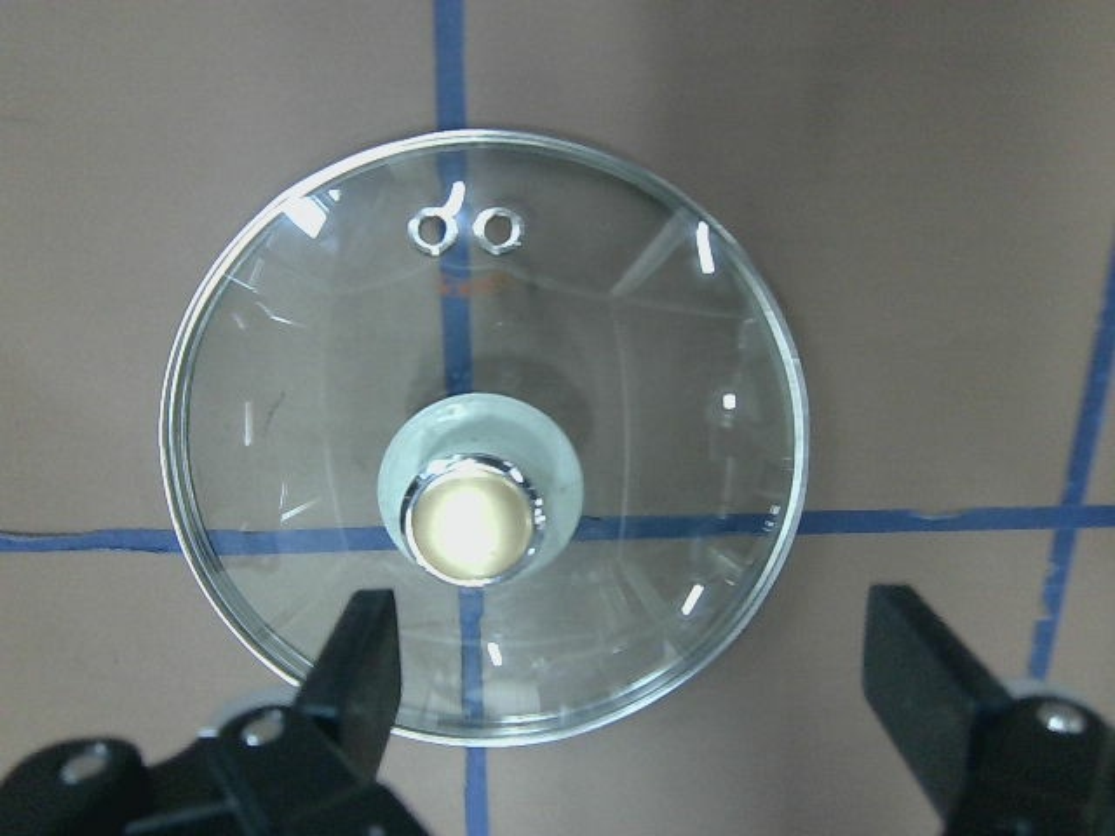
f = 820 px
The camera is 29.1 cm above the work surface.
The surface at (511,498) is 6.5 cm above the work surface.
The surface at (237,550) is 0.0 cm above the work surface.
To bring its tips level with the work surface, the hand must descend 15.0 cm.
